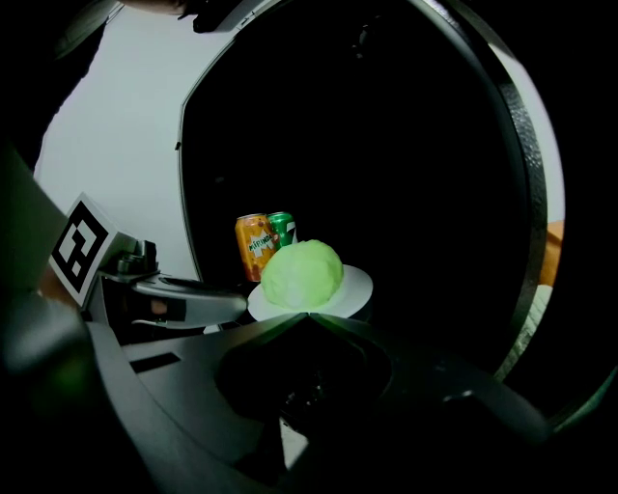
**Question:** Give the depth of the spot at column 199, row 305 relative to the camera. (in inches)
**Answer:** Close to 4.0 inches.

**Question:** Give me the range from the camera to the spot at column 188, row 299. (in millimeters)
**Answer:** Close to 93 millimeters.

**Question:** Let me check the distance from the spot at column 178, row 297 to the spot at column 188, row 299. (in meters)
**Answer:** Just about 0.009 meters.

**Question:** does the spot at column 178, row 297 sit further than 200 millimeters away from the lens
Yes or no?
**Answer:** No

